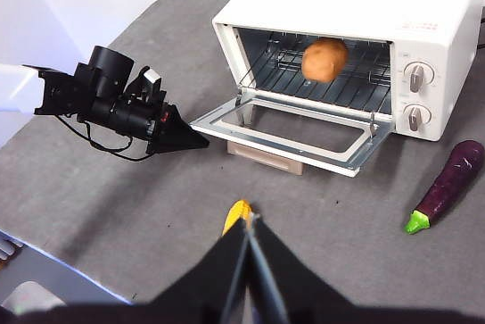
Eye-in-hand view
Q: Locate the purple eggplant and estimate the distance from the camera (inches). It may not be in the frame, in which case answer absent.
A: column 448, row 184, 21.3 inches
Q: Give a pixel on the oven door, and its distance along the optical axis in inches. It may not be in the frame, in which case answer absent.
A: column 290, row 128, 28.7 inches
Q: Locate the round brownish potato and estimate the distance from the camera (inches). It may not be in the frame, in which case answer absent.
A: column 324, row 59, 23.9 inches
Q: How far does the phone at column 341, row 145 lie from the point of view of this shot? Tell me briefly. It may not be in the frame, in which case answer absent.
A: absent
